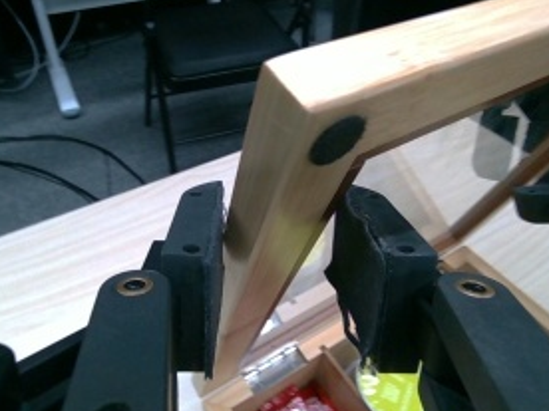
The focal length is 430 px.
Operator: i need the depth for the surface at (16,137)
Robot: ~58.1 in
Operator: In terms of depth, which comes first from the camera: the surface at (319,340) or the surface at (176,22)?
Robot: the surface at (319,340)
Operator: Is the surface at (156,205) further away from the camera than the surface at (40,56)?
Robot: no
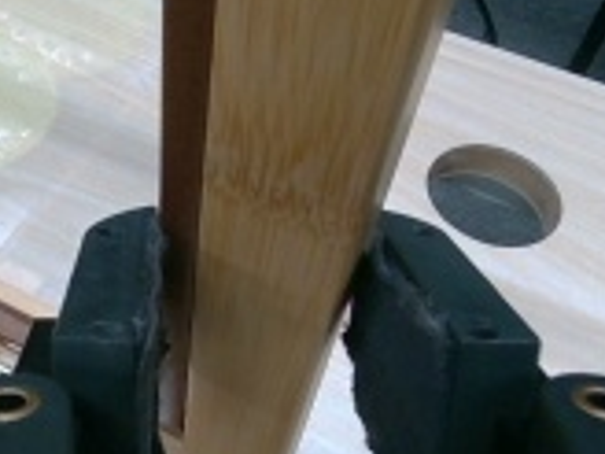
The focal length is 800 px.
Operator: i need the depth for the surface at (46,105)
Robot: ~12.2 in
Operator: In terms of depth, which comes first from the camera: the surface at (123,352) or the surface at (130,190)?
Robot: the surface at (123,352)
Operator: Is the surface at (510,393) further away from the camera than the surface at (12,252)?
Robot: no
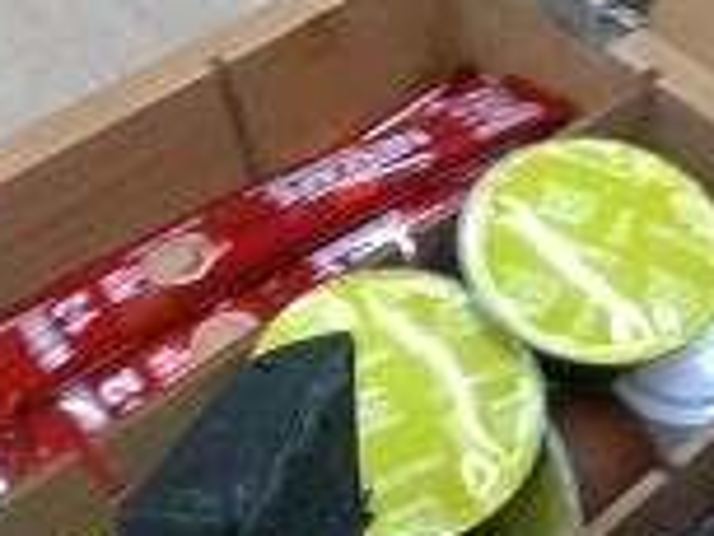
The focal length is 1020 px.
Operator: i need the depth for the surface at (660,179)
Robot: ~7.9 in
Operator: In terms of depth, which comes first from the camera: the surface at (450,25) or the surface at (30,370)?
Robot: the surface at (30,370)
Operator: Is the surface at (599,501) further away from the camera than the surface at (343,454)?
Robot: yes
